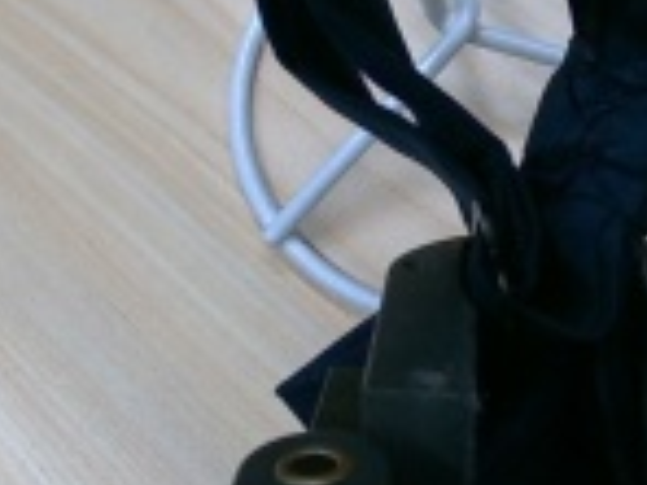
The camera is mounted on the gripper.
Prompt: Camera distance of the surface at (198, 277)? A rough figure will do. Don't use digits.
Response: twenty-five centimetres

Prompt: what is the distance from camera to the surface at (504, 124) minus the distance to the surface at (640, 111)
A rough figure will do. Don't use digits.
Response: sixteen centimetres

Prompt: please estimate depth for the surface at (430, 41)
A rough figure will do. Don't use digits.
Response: twenty-six centimetres

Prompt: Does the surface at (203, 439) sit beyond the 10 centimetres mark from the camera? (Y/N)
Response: Y

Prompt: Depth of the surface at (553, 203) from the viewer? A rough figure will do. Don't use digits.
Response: nine centimetres

